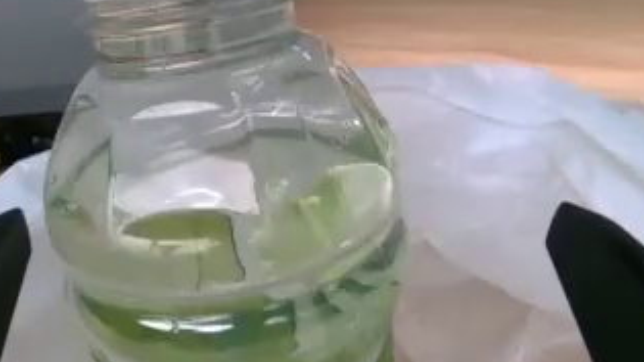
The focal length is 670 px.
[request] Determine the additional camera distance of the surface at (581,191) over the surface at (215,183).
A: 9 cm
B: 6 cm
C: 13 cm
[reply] C
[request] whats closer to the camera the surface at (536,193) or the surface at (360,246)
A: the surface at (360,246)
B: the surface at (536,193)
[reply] A
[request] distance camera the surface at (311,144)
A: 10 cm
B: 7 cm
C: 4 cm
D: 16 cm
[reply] A
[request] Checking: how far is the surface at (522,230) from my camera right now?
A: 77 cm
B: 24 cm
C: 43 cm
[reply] B
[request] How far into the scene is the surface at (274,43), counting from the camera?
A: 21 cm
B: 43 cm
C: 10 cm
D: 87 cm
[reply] C
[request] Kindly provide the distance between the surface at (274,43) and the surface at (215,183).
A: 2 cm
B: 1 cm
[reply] A
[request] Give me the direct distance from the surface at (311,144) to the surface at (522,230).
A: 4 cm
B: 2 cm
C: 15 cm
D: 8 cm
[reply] C
